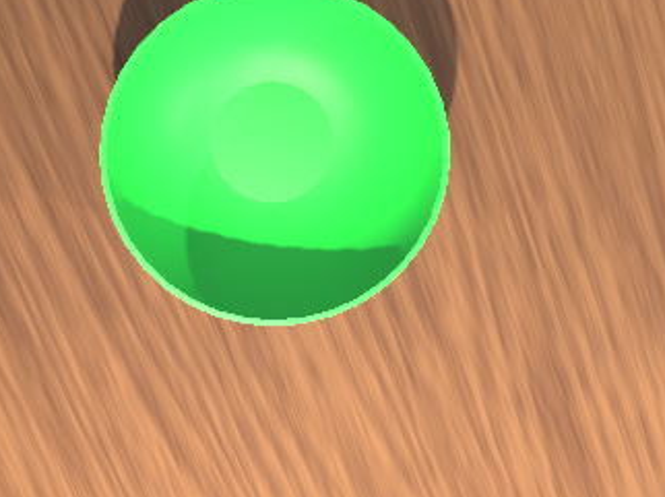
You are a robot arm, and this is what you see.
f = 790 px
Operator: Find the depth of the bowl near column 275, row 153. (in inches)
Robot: 17.0 in
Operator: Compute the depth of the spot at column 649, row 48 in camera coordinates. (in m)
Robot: 0.441 m
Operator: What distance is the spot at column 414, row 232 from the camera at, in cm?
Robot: 40.3 cm
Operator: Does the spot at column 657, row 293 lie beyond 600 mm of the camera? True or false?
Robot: false
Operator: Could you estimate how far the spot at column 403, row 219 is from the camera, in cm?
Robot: 41.4 cm
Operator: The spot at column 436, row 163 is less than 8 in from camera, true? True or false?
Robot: false
